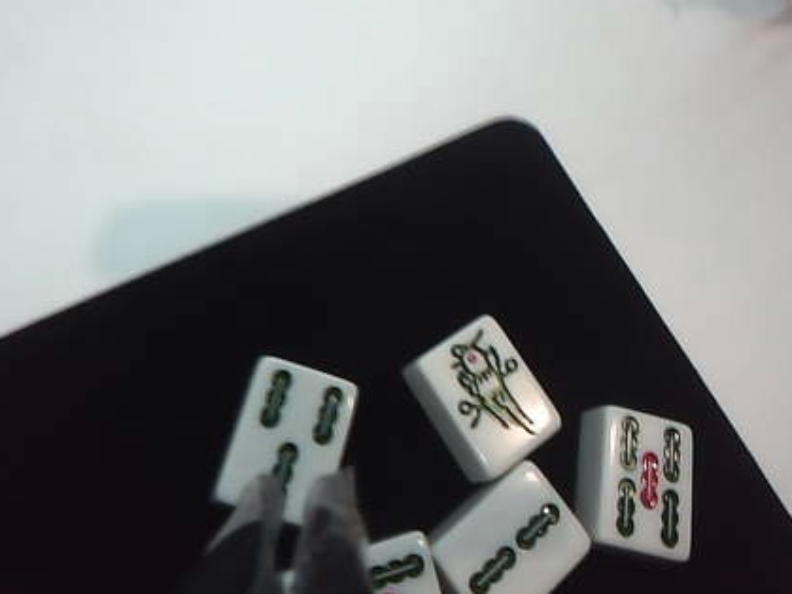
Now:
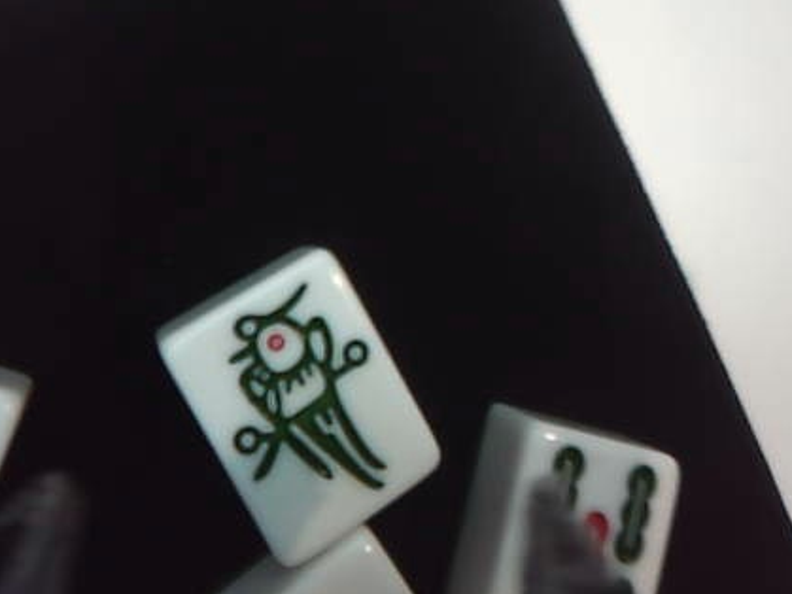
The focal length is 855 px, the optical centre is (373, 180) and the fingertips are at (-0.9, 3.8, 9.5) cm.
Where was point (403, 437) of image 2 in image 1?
[541, 408]
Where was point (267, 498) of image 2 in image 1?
[478, 438]
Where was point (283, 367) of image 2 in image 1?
[477, 371]
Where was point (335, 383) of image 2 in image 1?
[503, 379]
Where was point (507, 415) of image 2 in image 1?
[592, 412]
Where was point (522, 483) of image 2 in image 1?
[607, 437]
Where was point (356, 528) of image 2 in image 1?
[523, 459]
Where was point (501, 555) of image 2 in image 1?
[602, 477]
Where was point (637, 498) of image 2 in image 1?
[671, 445]
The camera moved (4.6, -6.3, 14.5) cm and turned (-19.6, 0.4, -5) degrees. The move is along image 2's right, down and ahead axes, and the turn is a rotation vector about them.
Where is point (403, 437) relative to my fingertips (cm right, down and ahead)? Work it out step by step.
In image 1: (541, 408)
Lens distortion: small
Without the rotation = (541, 408) rotated by (19.6, -0.4, 5) degrees = (522, 123)
Shift in y = 123 - 437 = -314 px
Pixels from centre = 123 - 180 = -57 px
Depth = (focal length · move down - pixels from centre · move ahead) / shift = (855 · (-6.3) - (-57) · 14.5) / (-314) = (-5386.5 - (-826.5)) / (-314) = -4560 / (-314) = 14.5 cm
Right of the camera = (x - centre x) · depth / focal length = (403 - 373) · 14.5 / 855 = 0.5 cm
Down from the camera = (y - centre y) · depth / focal length = (437 - 180) · 14.5 / 855 = 4.4 cm
Offset = (right, down, depth) - fingertips = (0.5, 4.4, 14.5) - (-0.9, 3.8, 9.5) = (1.4, 0.6, 5.0) cm
Between the fingers? no
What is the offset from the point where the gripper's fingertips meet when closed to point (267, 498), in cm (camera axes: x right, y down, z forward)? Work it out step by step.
In image 1: (478, 438)
Lens distortion: small
Without the rotation = (478, 438) rotated by (19.6, -0.4, 5) degrees = (458, 146)
Shift in y = 146 - 498 = -352 px
Pixels from centre = 146 - 180 = -34 px
Depth = (focal length · move down - pixels from centre · move ahead) / shift = (855 · (-6.3) - (-34) · 14.5) / (-352) = (-5386.5 - (-493)) / (-352) = -4893.5 / (-352) = 13.9 cm
Right of the camera = (x - centre x) · depth / focal length = (267 - 373) · 13.9 / 855 = -1.7 cm
Down from the camera = (y - centre y) · depth / focal length = (498 - 180) · 13.9 / 855 = 5.2 cm
Offset = (right, down, depth) - fingertips = (-1.7, 5.2, 13.9) - (-0.9, 3.8, 9.5) = (-0.8, 1.4, 4.4) cm
Between the fingers? no
